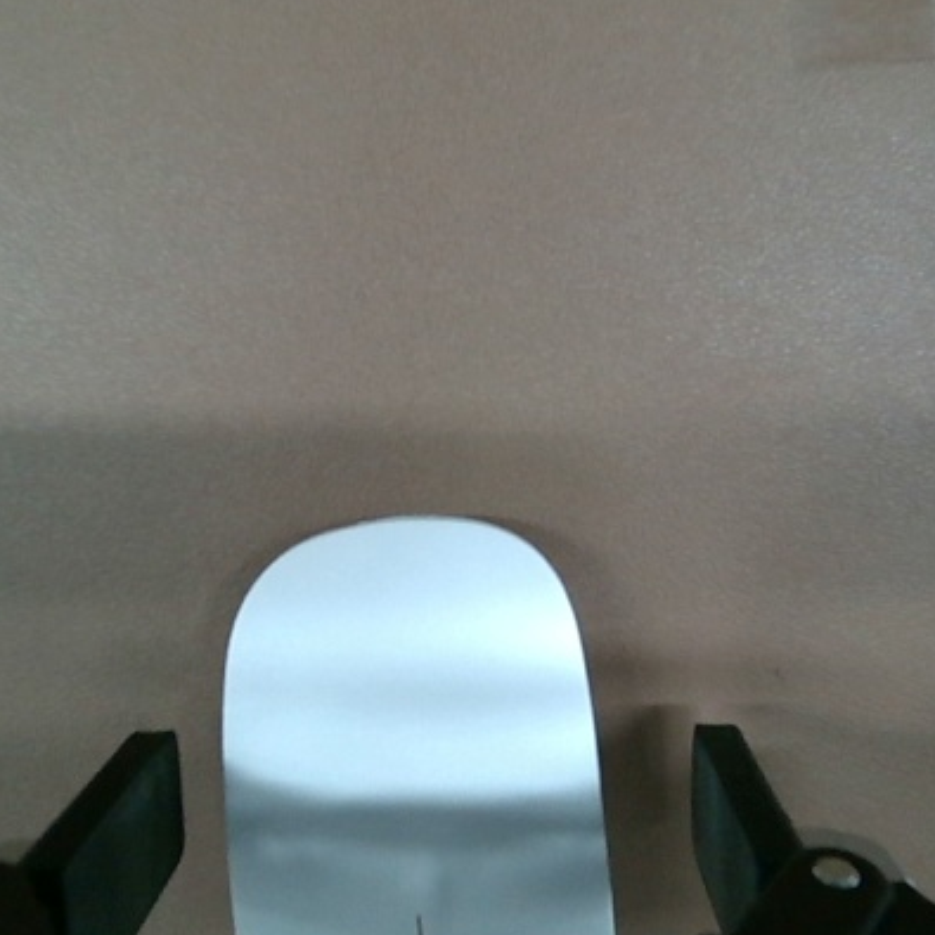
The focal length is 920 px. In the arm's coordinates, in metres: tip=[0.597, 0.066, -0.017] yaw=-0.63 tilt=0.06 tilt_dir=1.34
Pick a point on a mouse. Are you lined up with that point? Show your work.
Mouse: pixel (410, 751)
Going straight down, the gripper lands at: (439, 750)
Gap right in the picture ≈ -0.003 m
Gap up in the picture ≈ 0.009 m
Picture right, in the arm's axes = (cos(yaw), sin(yaw)) = (cos(-0.63), sin(-0.63)) = (0.808, -0.589)
Picture up, in the arm's axes = (-sin(yaw), cos(yaw)) = (0.589, 0.808)
Move = gap right · picture right + gap up · picture up = -0.003 · (0.808, -0.589) + 0.009 · (0.589, 0.808) = (0.003, 0.009) m
Target = tip + move = (0.597, 0.066) + (0.003, 0.009) = (0.600, 0.075) m
Length of the move = √(0.003² + 0.009²) = 0.009 m
Lined up (within 0.02 m)? 0.009 < 0.02, so yes
